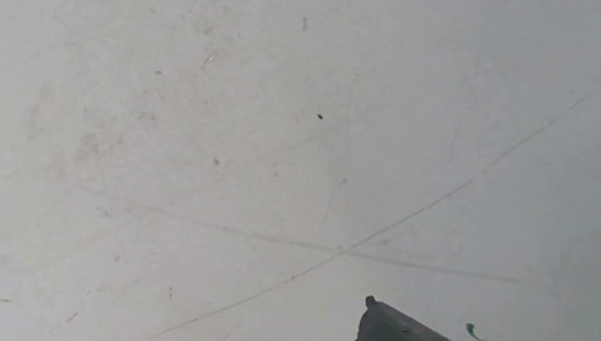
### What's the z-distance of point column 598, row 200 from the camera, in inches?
14.2 in

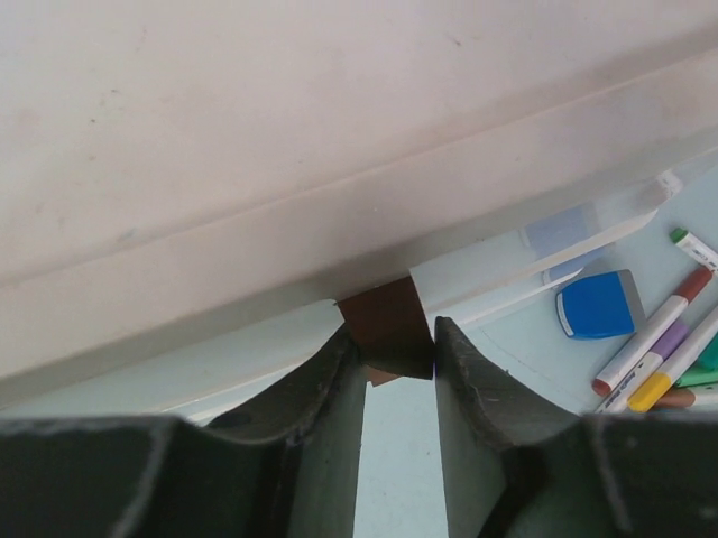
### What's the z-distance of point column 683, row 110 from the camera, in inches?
3.8 in

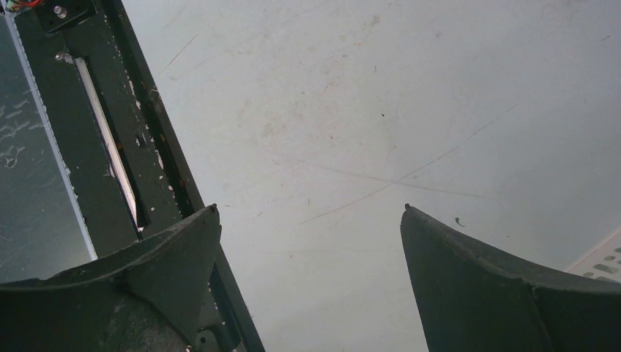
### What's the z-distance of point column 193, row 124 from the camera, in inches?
14.8 in

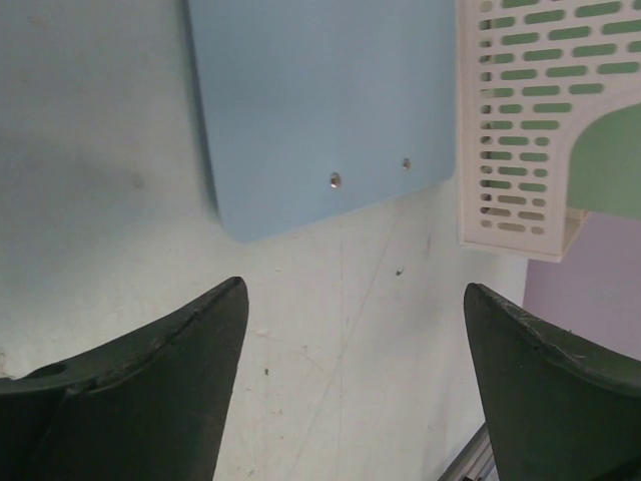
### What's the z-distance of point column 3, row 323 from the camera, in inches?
5.4 in

